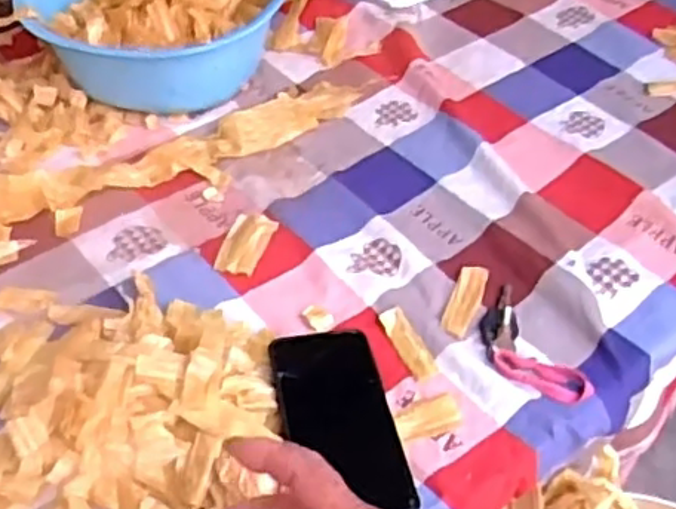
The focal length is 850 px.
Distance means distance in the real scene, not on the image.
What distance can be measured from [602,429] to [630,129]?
13.11 inches

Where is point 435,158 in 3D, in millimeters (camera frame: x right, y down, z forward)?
(93, -92, 804)

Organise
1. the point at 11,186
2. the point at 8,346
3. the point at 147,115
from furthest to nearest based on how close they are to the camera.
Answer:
the point at 147,115 → the point at 11,186 → the point at 8,346

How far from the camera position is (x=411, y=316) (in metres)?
0.669

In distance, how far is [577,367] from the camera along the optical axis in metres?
0.643

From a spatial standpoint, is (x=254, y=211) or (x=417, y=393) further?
(x=254, y=211)

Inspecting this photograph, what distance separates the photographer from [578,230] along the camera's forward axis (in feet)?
2.409

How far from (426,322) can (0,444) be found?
31.9 centimetres

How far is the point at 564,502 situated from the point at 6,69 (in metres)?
0.677

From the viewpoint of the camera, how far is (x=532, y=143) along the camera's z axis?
817mm

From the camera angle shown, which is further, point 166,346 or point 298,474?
point 166,346

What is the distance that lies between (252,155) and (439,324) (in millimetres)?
264

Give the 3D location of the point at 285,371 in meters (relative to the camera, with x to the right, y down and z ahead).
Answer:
(-0.039, 0.086, 0.625)

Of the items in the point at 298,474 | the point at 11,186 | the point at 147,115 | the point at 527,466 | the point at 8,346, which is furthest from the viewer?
the point at 147,115

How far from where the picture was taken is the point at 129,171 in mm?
794

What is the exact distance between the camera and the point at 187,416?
0.590 metres

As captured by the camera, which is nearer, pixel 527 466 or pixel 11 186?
pixel 527 466

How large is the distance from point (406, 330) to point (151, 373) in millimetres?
195

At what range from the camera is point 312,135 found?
2.726ft

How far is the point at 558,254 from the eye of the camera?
27.78 inches

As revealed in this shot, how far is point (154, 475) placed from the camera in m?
0.571

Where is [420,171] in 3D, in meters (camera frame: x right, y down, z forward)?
(0.077, -0.078, 0.794)

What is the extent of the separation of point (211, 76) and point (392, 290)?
0.294m
